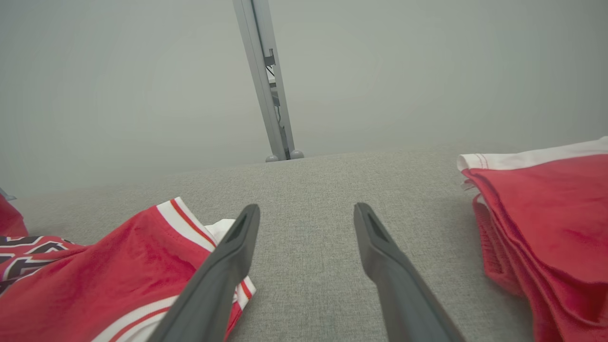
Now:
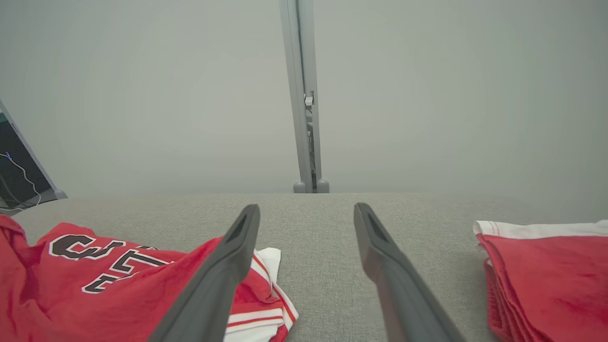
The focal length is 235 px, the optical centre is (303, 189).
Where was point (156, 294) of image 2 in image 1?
[67, 287]
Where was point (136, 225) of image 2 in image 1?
[76, 216]
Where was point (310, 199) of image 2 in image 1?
[277, 165]
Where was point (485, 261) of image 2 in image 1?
[475, 199]
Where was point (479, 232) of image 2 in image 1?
[464, 167]
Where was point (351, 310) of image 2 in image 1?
[322, 276]
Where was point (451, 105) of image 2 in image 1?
[423, 52]
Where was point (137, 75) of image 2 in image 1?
[70, 51]
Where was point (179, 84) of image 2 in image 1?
[119, 56]
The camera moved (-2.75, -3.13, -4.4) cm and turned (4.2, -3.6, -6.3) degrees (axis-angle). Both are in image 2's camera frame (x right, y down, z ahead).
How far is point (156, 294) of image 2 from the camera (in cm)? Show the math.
Match in image 1: (67, 287)
Lens distortion: too large to triangulate
Depth ≈ 19.7 cm
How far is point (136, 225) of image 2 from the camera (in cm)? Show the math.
Match in image 1: (76, 216)
Lens distortion: too large to triangulate
Depth ≈ 37.7 cm
